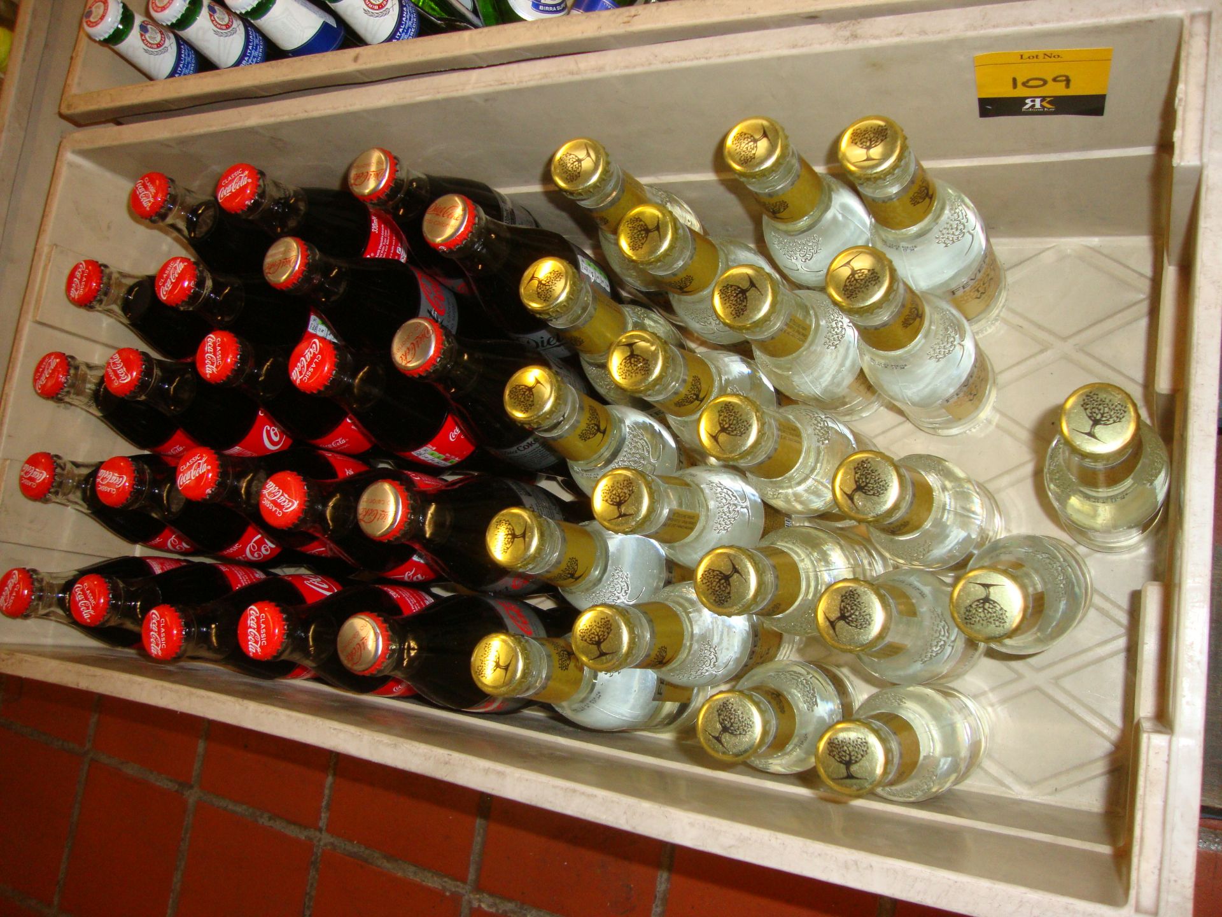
The red terracotta floor tile at (x=400, y=807) and the gold bottle cap at (x=852, y=757) differ in depth, and the closer of them is the gold bottle cap.
The estimated width of the glass coca-cola bottle at (x=445, y=644) is 57 mm.
The gold bottle cap at (x=852, y=757) measures 28 mm across.
For the glass coca-cola bottle at (x=445, y=644) versus the upright tonic bottle at (x=924, y=223), the deeper object is the glass coca-cola bottle.
